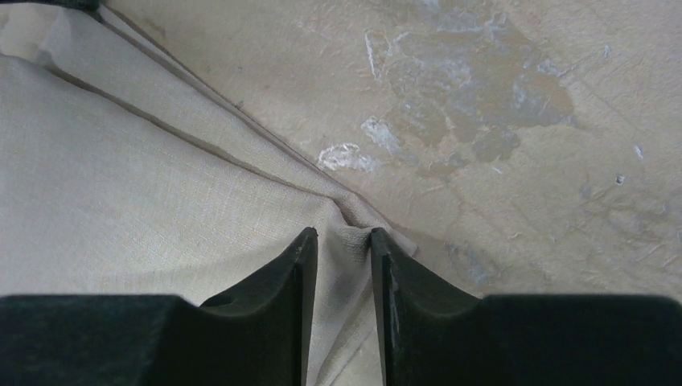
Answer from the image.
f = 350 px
Input: Distance from camera to the spot at pixel (x=214, y=207): does it exceed 400 millimeters?
Output: No
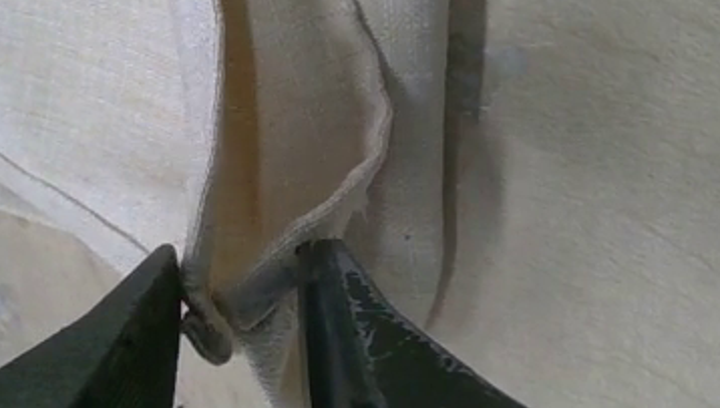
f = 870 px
Input: Distance from camera to the spot at pixel (x=582, y=272): does it exceed 90 millimeters?
Output: Yes
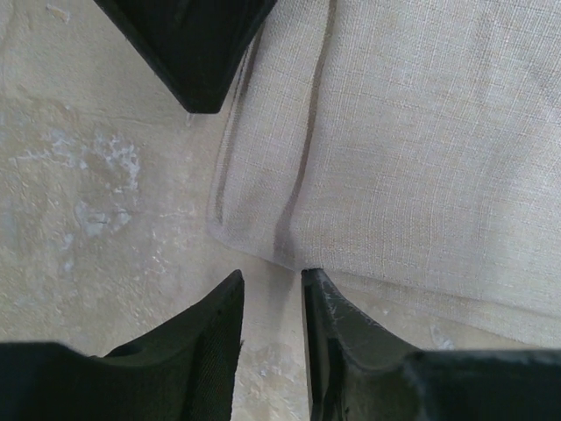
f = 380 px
Input: Distance from camera to the spot at pixel (x=151, y=132): does it exceed 300 millimeters?
Output: No
